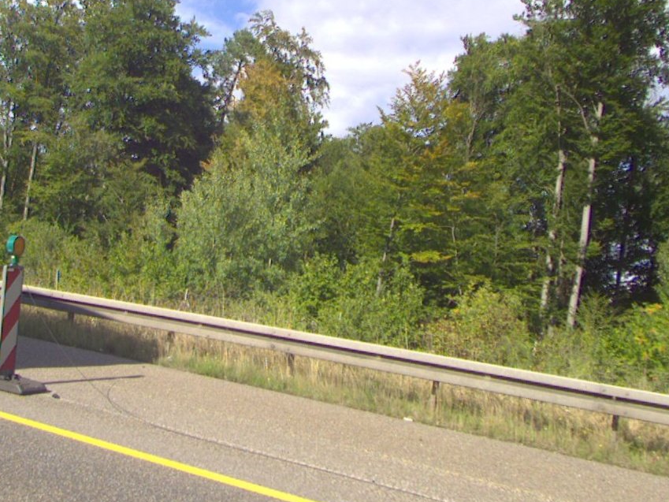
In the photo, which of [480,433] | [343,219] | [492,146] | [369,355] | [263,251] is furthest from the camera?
[492,146]

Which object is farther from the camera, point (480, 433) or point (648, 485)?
point (480, 433)

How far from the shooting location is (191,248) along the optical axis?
1137 inches

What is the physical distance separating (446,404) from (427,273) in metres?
34.0

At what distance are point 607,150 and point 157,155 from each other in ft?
104

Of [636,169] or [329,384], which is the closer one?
[329,384]

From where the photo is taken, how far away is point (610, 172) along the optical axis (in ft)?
187

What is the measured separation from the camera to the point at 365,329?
12.2 metres

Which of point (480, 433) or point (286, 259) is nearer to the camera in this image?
point (480, 433)

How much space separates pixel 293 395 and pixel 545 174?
49103 mm

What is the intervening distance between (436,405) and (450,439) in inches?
57.7

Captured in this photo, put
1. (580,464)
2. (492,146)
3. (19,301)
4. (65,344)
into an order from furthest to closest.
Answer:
1. (492,146)
2. (65,344)
3. (580,464)
4. (19,301)

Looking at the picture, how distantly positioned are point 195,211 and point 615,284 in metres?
66.9

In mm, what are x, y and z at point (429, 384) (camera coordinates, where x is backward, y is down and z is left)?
(-11328, 1821, -1275)

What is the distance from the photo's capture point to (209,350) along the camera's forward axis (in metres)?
11.5

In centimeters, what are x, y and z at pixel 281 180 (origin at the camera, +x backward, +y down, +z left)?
(-3018, -260, 211)

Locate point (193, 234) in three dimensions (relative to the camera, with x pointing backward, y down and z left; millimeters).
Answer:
(-31335, -649, 5792)

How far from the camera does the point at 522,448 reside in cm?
855

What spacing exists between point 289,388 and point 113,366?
2.32 m

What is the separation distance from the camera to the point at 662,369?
18.8 meters

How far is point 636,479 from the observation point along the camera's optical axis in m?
7.94

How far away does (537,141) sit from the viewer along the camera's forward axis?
55534 mm

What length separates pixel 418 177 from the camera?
39.8m
